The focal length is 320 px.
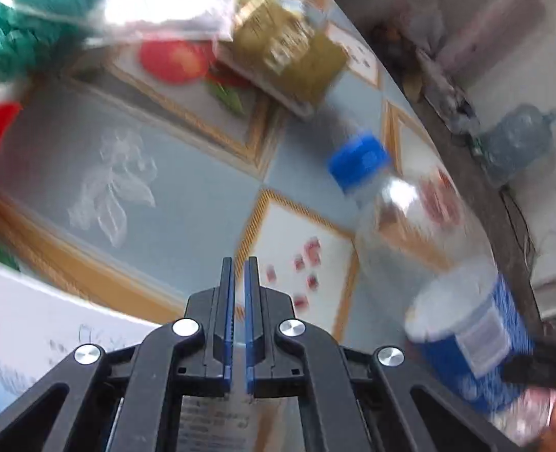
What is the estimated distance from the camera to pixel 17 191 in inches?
4.74

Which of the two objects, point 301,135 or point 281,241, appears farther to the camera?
point 301,135

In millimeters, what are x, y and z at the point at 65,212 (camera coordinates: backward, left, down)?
(-130, 104, -4)

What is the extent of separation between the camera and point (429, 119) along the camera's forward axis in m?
1.161

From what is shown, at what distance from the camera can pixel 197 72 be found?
0.188 meters

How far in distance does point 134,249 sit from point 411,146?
23.8cm

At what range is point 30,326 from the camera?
80 millimetres

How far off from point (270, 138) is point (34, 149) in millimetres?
144

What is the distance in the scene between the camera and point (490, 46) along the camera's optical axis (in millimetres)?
1092

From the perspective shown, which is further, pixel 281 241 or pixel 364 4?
pixel 364 4

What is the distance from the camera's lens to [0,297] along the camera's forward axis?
77mm

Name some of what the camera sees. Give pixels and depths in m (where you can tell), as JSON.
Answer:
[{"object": "gold box", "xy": [287, 54], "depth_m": 0.171}, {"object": "green bag", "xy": [30, 12], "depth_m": 0.098}, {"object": "water jug", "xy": [513, 140]}, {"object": "bottle", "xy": [436, 273]}]

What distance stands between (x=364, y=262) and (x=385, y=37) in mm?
1229

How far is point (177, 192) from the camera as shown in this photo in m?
0.159

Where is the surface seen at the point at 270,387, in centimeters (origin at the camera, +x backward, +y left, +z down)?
(-7.3, 0.1, 4.1)

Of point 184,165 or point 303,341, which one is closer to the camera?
point 303,341

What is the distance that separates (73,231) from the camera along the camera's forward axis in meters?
0.130

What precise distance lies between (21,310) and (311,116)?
0.209 metres
